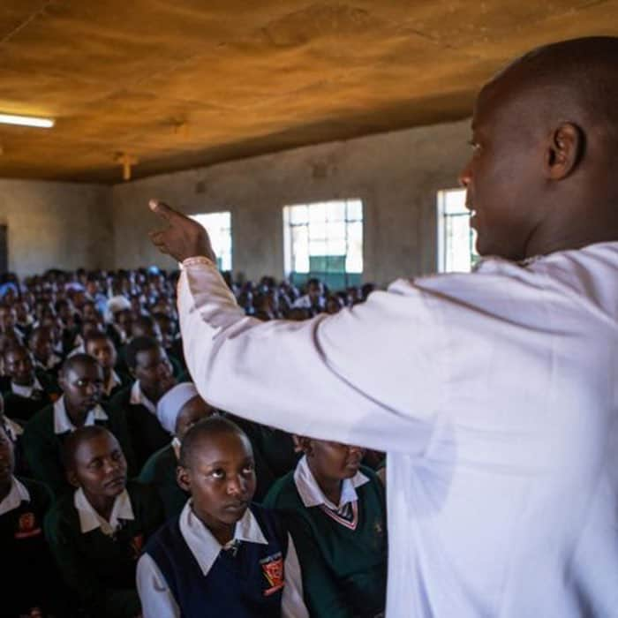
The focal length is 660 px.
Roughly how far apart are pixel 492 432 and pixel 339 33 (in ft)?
13.9

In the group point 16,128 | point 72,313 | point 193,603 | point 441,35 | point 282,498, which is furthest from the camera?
point 16,128

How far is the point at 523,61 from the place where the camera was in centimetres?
81

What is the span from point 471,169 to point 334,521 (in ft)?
5.16

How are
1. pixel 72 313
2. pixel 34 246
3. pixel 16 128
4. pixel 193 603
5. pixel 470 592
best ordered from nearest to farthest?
1. pixel 470 592
2. pixel 193 603
3. pixel 72 313
4. pixel 16 128
5. pixel 34 246

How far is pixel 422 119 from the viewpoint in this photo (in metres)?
7.67

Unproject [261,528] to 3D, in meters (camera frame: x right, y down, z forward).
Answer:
(-0.14, 0.64, 1.92)

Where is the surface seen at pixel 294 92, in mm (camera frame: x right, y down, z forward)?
(-136, -2026, 6164)

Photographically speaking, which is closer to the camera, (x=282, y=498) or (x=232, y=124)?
(x=282, y=498)

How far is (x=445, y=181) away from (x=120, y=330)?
4.41 metres

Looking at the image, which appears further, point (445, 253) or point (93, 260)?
point (93, 260)

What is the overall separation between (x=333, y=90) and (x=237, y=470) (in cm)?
482

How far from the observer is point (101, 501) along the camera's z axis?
236 cm

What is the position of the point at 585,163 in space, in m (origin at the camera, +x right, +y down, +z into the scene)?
(0.32, -0.17, 0.76)

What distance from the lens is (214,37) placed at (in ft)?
14.6

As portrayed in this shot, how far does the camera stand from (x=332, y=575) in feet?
6.77

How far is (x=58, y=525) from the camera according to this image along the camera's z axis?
2.23 m

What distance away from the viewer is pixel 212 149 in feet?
32.3

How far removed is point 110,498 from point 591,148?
2105 mm

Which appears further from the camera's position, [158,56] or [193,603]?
[158,56]

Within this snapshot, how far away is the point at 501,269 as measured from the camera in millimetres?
721

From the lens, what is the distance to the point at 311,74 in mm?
5504

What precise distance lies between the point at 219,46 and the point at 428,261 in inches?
171
